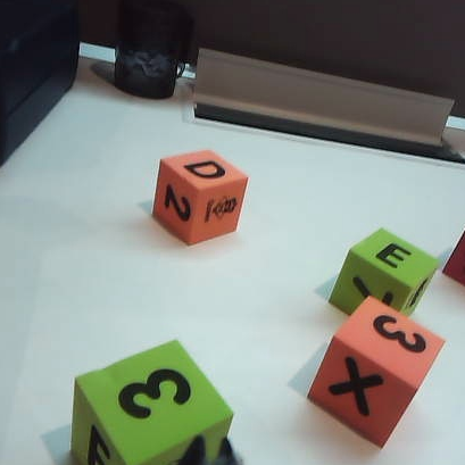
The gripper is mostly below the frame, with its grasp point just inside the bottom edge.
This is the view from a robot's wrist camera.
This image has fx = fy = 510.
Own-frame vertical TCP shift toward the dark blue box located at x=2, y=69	up
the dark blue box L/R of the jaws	left
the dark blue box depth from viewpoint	389 millimeters
